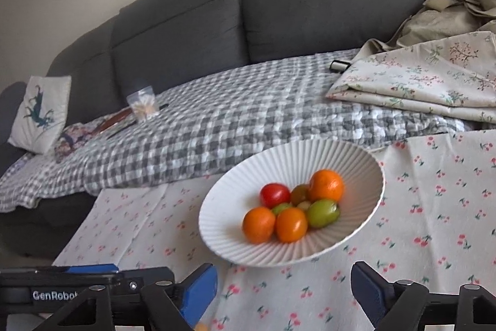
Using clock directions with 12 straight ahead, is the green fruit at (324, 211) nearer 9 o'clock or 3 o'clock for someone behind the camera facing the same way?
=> 3 o'clock.
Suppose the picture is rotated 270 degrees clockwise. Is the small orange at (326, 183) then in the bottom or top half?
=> Top.
